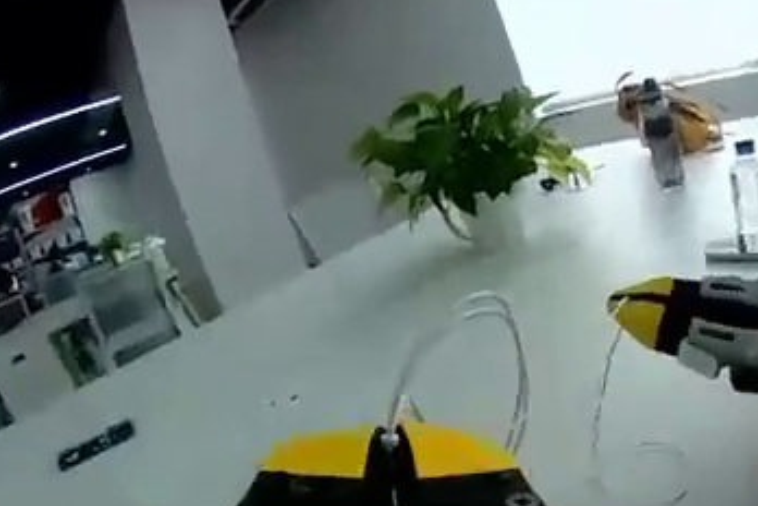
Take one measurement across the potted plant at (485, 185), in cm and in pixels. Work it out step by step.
Real size: about 34.5 cm
Edges: (432, 94), (516, 237)
Size in pixels = sqrt((516 - 432)^2 + (237 - 94)^2) = 166 px
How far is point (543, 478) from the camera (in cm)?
31.3
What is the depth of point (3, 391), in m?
1.565
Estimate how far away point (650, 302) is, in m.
0.273
